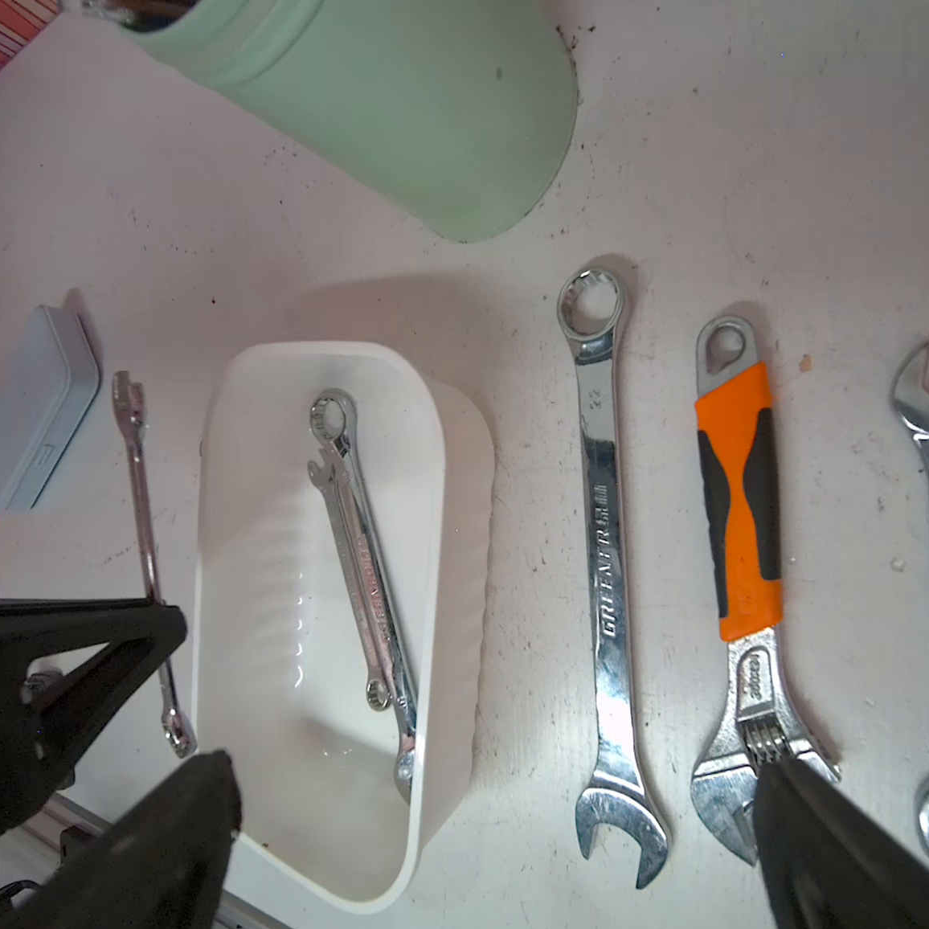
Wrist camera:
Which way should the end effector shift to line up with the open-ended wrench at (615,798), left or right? right
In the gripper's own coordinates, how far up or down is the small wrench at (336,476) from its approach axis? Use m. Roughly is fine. down by 0.06
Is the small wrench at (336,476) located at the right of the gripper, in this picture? no
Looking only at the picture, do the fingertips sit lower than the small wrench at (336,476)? yes
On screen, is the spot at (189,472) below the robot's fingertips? no
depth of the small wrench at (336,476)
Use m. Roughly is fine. 0.33
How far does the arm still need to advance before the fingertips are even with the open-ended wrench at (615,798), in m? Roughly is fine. 0.10
